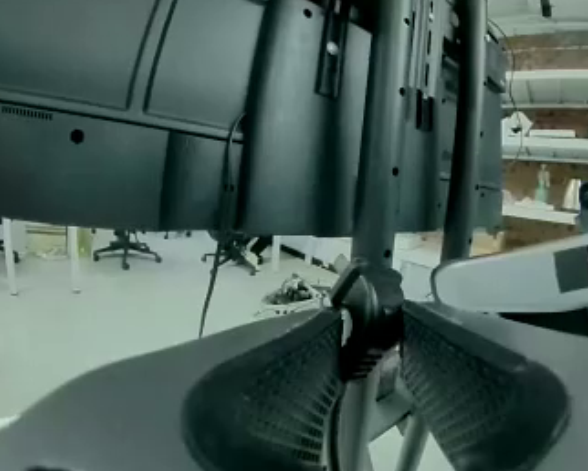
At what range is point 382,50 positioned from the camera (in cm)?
25.4

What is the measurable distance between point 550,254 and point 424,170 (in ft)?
1.208

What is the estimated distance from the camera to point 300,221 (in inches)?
13.23

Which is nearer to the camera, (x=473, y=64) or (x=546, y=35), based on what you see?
(x=473, y=64)

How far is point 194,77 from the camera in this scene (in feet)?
0.898

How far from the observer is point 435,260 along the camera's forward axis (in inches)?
67.79

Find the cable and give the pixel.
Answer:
(227, 192)

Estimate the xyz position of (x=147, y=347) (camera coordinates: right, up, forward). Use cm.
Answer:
(-88.1, -67.9, 163.7)

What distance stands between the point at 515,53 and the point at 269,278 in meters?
3.135

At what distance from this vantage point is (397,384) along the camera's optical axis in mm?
575

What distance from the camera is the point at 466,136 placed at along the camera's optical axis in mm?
368

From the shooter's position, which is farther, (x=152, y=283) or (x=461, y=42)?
(x=152, y=283)

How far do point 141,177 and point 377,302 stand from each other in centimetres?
24.8

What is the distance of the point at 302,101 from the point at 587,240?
31.1cm

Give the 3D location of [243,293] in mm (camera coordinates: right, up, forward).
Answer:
(-445, -508, 2538)

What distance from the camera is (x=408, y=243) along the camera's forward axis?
6.260 ft

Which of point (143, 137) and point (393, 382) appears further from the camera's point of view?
point (393, 382)

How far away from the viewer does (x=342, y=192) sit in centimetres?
35.1

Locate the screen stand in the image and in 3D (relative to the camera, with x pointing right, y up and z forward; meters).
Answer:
[393, 79], at (0.103, 0.169, 0.254)
